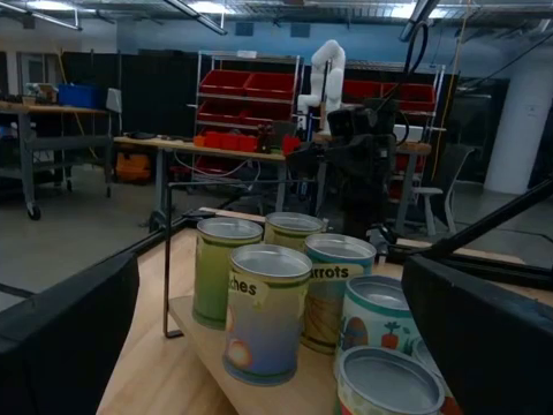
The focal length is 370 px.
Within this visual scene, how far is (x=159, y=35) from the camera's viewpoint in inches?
206.79

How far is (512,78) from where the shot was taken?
4.935 meters

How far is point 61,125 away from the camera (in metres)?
3.906

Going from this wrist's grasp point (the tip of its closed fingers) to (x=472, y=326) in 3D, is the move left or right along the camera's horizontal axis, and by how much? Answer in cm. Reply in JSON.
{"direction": "right", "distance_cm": 4.2}

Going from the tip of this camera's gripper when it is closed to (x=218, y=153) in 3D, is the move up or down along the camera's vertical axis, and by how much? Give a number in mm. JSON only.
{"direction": "up", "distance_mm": 484}

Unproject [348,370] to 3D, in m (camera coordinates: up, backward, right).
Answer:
(-0.109, -0.253, 0.048)

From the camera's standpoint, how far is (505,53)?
4950mm

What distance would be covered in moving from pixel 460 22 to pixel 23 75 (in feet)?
19.202

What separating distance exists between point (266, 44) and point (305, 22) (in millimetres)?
600

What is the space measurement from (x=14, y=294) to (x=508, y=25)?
5.781 metres

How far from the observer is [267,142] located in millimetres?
3461

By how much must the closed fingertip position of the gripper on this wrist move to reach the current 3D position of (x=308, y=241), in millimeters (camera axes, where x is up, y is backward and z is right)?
(-13, -256, 29)

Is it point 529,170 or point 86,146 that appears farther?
point 529,170

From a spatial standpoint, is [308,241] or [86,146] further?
[86,146]

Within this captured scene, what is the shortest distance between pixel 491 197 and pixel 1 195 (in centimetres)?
583.4

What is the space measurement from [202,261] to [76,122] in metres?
4.314

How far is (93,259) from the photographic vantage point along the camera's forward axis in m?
2.640

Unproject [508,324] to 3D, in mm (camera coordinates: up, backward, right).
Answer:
(-23, -75, 45)

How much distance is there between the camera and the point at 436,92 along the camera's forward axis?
417.1 cm

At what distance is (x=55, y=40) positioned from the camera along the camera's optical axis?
5030 millimetres

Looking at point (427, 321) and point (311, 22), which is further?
point (311, 22)

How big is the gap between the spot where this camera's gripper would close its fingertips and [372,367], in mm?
188

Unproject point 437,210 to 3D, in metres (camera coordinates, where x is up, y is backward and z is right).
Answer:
(-0.027, -3.520, 1.454)

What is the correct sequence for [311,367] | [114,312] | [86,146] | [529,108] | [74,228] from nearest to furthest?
[114,312]
[311,367]
[74,228]
[86,146]
[529,108]

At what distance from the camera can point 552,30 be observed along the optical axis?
482.5cm

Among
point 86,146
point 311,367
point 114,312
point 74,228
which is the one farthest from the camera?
point 86,146

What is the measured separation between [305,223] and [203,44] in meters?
5.486
